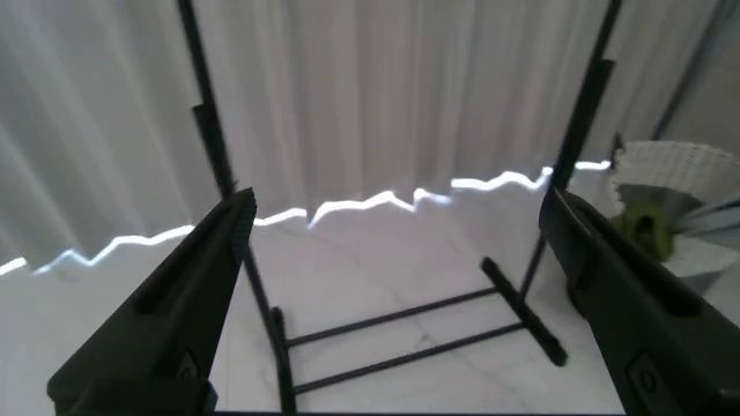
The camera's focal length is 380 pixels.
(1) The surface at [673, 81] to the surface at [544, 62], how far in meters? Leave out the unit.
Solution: 0.62
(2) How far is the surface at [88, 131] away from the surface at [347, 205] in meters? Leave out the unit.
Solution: 0.94
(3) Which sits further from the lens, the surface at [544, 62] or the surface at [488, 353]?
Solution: surface at [544, 62]
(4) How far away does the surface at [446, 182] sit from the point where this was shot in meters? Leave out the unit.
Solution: 1.59
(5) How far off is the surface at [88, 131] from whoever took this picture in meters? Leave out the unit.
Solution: 1.17
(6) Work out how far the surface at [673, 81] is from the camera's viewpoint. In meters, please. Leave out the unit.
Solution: 1.53
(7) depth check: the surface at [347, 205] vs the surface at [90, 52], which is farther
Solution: surface at [347, 205]
